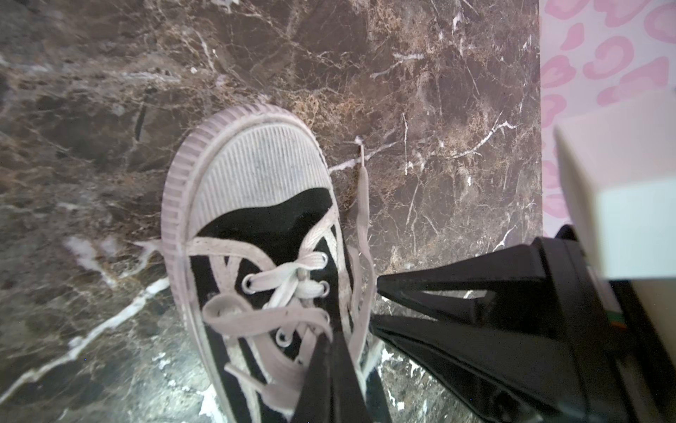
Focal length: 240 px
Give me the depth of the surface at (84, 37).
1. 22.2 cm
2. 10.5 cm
2.
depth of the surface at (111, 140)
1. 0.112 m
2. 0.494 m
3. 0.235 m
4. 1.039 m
1.
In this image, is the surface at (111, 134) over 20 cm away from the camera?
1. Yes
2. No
2.
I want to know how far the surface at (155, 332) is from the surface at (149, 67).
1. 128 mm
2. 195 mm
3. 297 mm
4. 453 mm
1.
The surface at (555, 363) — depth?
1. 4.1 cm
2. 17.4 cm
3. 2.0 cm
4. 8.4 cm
4.
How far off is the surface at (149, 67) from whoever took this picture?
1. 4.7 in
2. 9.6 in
1.
